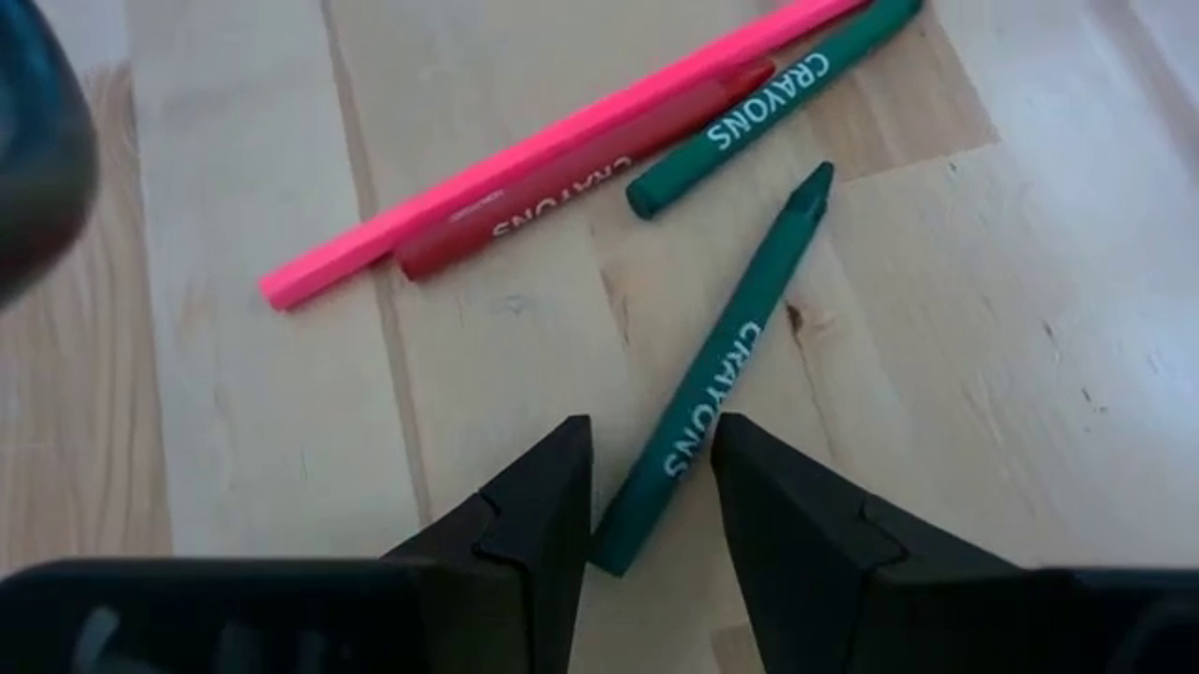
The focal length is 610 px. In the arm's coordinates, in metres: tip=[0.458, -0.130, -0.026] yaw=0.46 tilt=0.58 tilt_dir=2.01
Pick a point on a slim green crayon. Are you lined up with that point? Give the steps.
Slim green crayon: at (712, 395)
Going straight down, the gripper lands at: (659, 448)
Offset right in the image ≈ 0.004 m
Offset up in the image ≈ 0.005 m
Image right, in the arm's axes = (cos(yaw), sin(yaw)) = (cos(0.46), sin(0.46)) = (0.896, 0.444)
Image up, in the arm's axes = (-sin(yaw), cos(yaw)) = (-0.444, 0.896)
Move = offset right * image right + offset up * image up = 0.004 * (0.896, 0.444) + 0.005 * (-0.444, 0.896) = (0.001, 0.006) m
New position = tip + move = (0.458, -0.130) + (0.001, 0.006) = (0.459, -0.124) m
Length of the move = sqrt(0.001^2 + 0.006^2) = 0.006 m
Lined up (within 0.02 m)? 0.006 < 0.02, so yes
